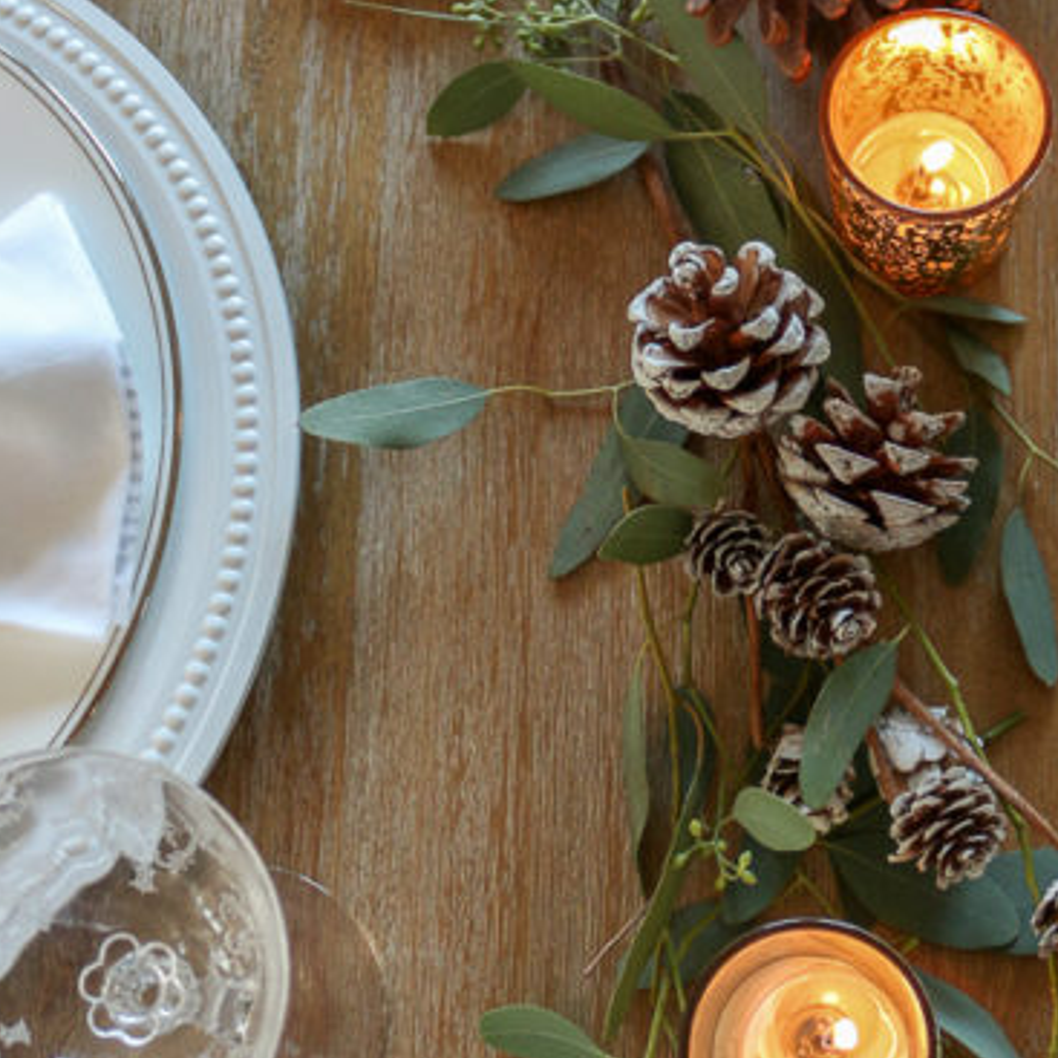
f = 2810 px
**What width must the gripper clear to close on the lit votive candle located at [932, 145]? Use a full sentence.**
A gripper closing on the lit votive candle located at [932, 145] needs an opening of about 0.057 meters.

